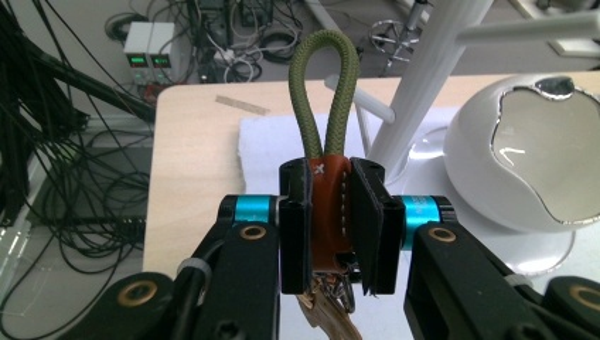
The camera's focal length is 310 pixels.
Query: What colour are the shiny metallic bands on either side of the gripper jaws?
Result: Bright blue
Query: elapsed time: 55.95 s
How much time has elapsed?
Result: The elapsed time is 55.95 s.
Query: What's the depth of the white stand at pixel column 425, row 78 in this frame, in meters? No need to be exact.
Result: It's 0.15 m away.
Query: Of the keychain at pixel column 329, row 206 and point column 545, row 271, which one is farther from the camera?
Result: Point column 545, row 271 is deeper.
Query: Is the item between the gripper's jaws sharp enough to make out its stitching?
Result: Yes, it is clear enough that the pale stitching can be seen.
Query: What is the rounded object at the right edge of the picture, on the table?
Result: A white egg-shaped bowl
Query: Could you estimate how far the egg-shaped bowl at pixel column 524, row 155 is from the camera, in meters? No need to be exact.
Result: 0.30 m.
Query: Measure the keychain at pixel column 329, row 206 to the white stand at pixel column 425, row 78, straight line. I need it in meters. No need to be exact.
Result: Looks like 0.09 m.
